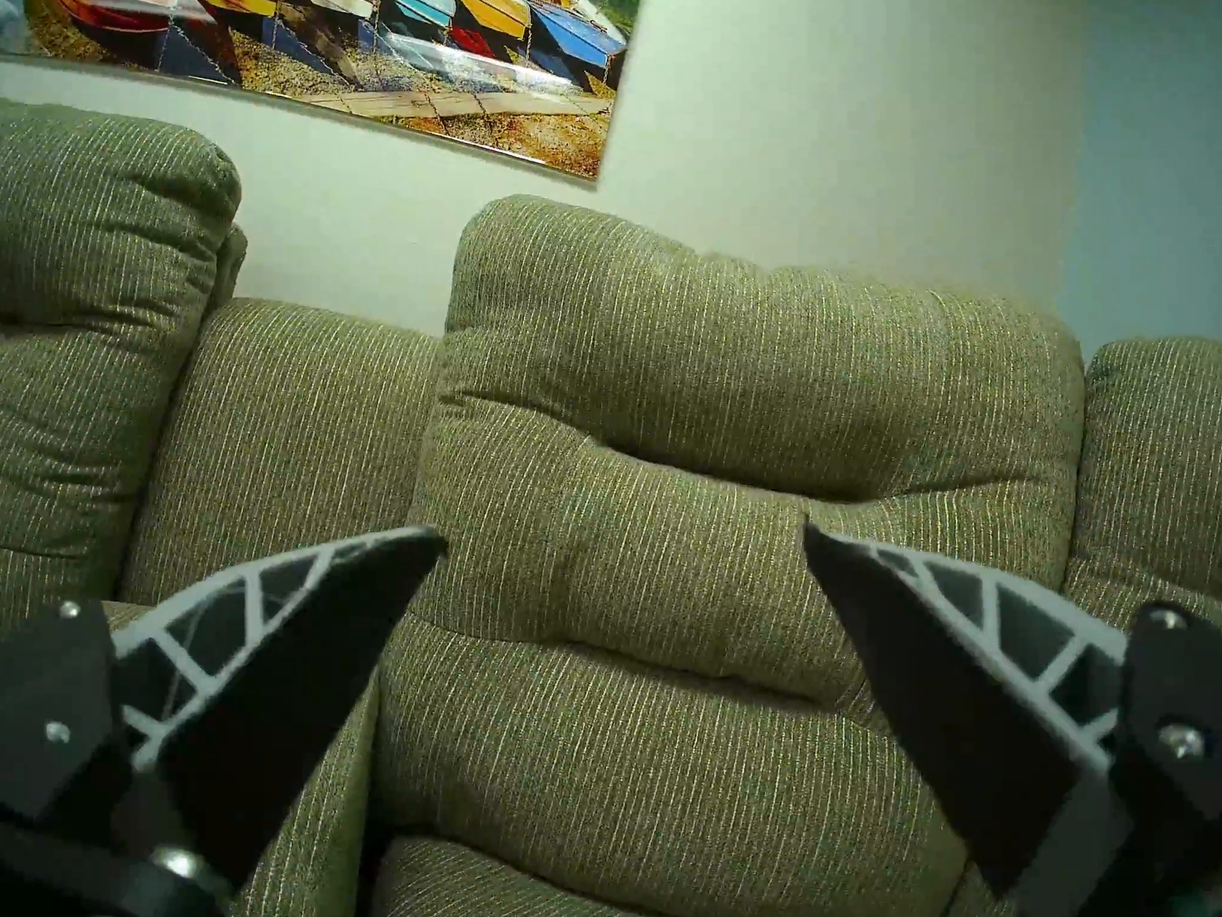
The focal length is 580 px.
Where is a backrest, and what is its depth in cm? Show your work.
Position in the image: (625, 687)
Opposite edges: (650, 909), (791, 269)
Apparent size = sqrt((791 - 650)**2 + (909 - 269)**2) = 655 px
Actual size ~ 63.3 cm
Distance from the camera = focal length * actual size / apparent size = 580 * 63.3 / 655 = 56.1 cm
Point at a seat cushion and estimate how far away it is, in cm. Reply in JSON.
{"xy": [454, 914], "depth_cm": 40.2}
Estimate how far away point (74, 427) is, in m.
0.487
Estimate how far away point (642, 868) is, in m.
0.447
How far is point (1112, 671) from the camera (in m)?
0.055
